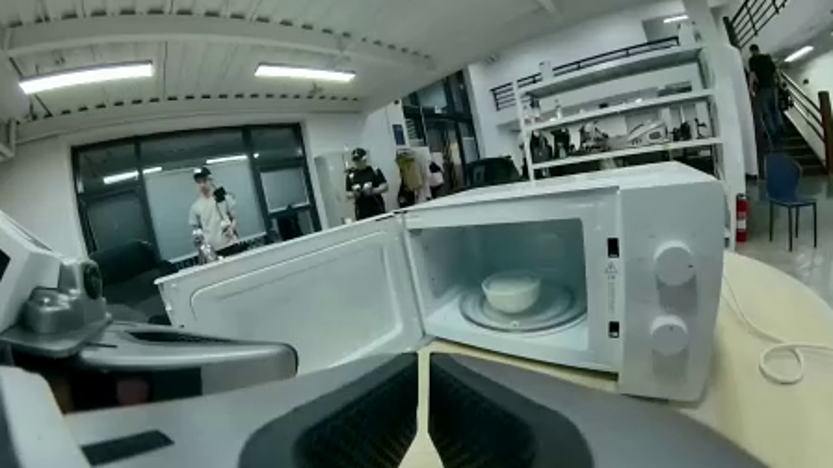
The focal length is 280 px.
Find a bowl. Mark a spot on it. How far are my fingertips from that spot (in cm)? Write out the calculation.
Where the fingertips would meet: at (409, 350), depth ≈ 10.7 cm
Bowl: at (510, 294), depth ≈ 44.3 cm
Ahead = object depth - fingertip depth = 44.3 - 10.7 = 33.6 cm
Right of the fingertips ≈ 14.4 cm
Down from the fingertips ≈ 7.3 cm
Total distance = √(ahead² + right² + down²) = √(33.6² + 14.4² + 7.3²) = 37.3 cm
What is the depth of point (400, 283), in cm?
48.1
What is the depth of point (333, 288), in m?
0.404
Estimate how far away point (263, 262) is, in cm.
33.6
